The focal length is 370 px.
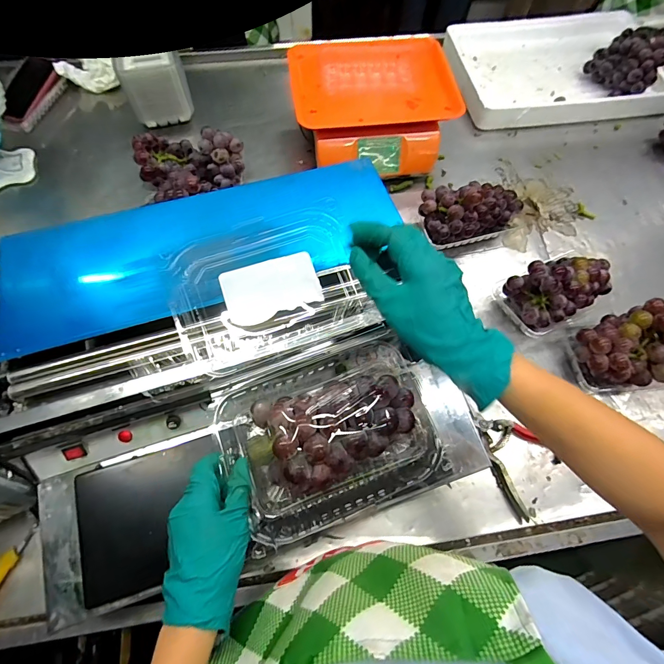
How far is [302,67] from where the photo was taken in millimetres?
710

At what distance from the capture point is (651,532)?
268 millimetres

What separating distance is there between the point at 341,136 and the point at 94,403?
2.010ft

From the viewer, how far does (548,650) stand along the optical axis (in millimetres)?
163

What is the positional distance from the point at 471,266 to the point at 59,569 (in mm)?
712

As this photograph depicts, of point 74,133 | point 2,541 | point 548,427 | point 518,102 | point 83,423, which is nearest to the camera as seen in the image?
point 548,427

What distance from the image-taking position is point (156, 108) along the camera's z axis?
774 mm

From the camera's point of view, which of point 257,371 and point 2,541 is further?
point 2,541

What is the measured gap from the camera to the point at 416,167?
0.752m

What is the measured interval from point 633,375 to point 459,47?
867 millimetres

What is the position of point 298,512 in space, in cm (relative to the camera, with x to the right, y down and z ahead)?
(-3.6, 19.0, 38.5)

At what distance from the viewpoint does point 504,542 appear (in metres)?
0.469

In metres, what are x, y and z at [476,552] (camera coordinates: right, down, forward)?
(0.181, 0.277, 0.462)

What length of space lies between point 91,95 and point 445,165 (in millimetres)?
856

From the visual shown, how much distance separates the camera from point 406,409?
1.166 feet

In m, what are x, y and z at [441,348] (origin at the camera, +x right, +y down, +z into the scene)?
(0.079, 0.012, 0.266)

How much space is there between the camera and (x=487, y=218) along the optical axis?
25.88 inches

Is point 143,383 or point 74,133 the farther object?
point 74,133

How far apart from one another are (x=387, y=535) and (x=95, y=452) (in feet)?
1.215

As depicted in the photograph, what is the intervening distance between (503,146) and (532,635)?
923mm

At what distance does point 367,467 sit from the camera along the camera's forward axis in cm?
40.2

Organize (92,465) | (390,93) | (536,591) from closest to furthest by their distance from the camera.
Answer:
(536,591) < (92,465) < (390,93)

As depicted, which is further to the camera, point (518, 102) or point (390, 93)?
point (518, 102)
